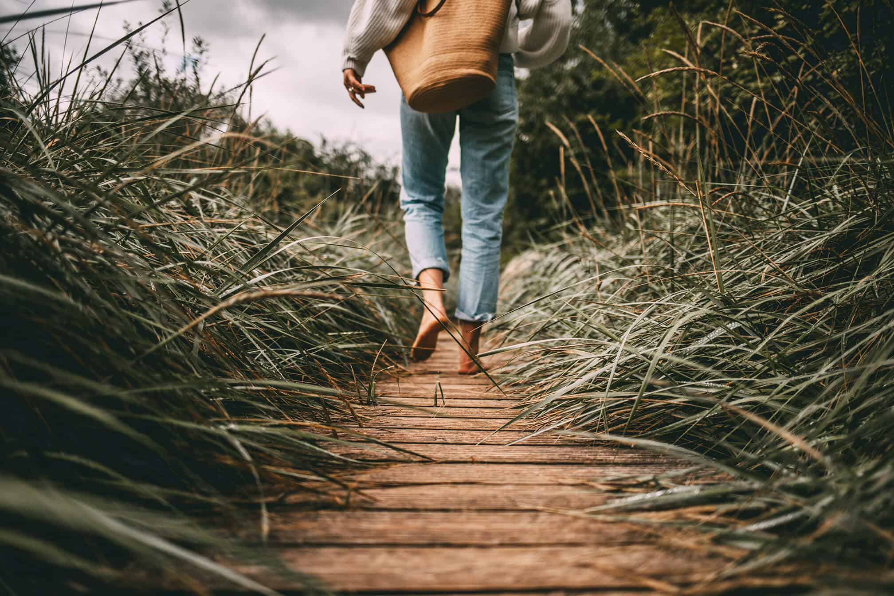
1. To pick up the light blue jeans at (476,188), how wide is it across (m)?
0.33 metres or so.
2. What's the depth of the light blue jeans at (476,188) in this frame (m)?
Maybe 1.67 metres.
